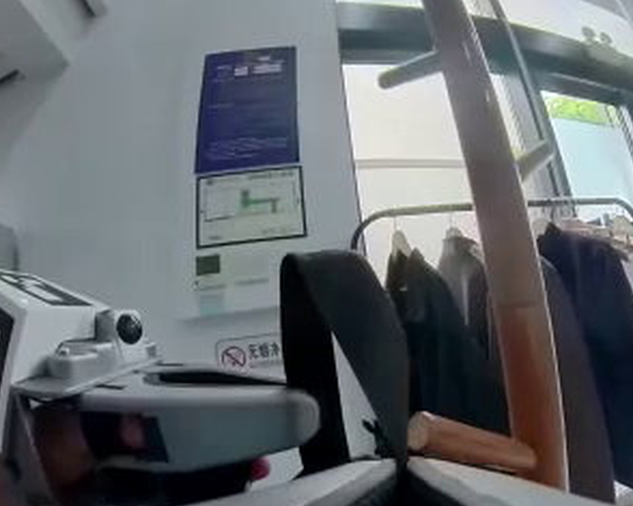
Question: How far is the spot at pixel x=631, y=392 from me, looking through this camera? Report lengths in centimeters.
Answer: 45.5 cm

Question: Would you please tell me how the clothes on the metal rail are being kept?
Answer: Hung up on hangers.

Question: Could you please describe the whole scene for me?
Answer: This is an indoor space with a pale wall holding a dark blue poster, a framed plan with green markings and a sign with a red prohibition symbol. On the right, a wooden stand with pegs is in front of dark clothes hanging from a rail near large windows. Grey and white equipment and a wide black strap fill much of the foreground.

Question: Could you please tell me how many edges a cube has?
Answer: A cube has twelve edges.

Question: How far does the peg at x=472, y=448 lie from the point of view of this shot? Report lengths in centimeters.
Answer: 12.1 cm

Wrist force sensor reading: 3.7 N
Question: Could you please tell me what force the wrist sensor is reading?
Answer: 3.7 N

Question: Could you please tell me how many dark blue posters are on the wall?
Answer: There is one dark blue poster on the wall.

